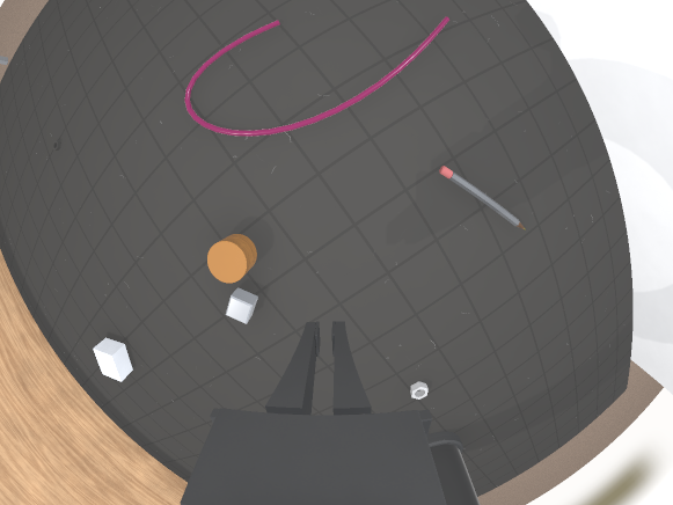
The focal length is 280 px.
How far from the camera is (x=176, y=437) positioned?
34.4 centimetres

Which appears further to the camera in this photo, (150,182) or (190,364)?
(190,364)

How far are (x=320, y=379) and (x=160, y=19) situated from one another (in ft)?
1.50

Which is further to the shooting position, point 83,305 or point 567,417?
point 567,417

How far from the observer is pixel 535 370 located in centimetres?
29.7

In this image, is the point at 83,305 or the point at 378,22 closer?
the point at 378,22

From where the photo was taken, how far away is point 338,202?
24.4cm

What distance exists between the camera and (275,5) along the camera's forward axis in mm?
192

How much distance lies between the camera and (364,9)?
0.19m

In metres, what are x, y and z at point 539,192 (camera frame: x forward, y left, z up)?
(0.236, -0.214, 0.063)

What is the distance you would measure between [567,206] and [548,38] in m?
0.20

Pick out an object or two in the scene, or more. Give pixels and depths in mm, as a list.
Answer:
- nut (421, 392): 297 mm
- pencil (480, 196): 232 mm
- cylinder (232, 257): 225 mm
- block (241, 305): 247 mm

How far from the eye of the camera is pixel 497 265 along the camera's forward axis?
10.13 inches

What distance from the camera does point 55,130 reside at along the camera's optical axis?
0.22 metres

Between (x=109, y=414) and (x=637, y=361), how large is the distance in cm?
117.5

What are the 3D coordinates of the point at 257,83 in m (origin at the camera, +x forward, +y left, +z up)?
(0.216, 0.073, 0.154)

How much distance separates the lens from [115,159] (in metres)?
0.23

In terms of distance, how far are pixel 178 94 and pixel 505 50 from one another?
0.34 meters
